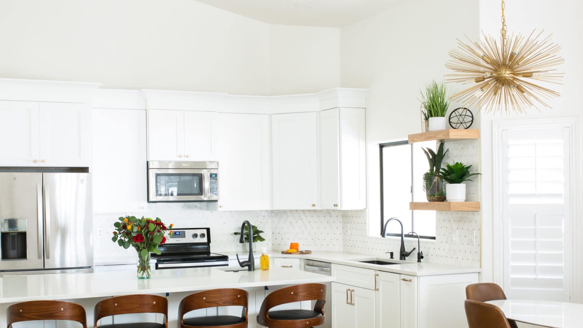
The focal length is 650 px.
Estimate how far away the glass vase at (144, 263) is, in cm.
494.1
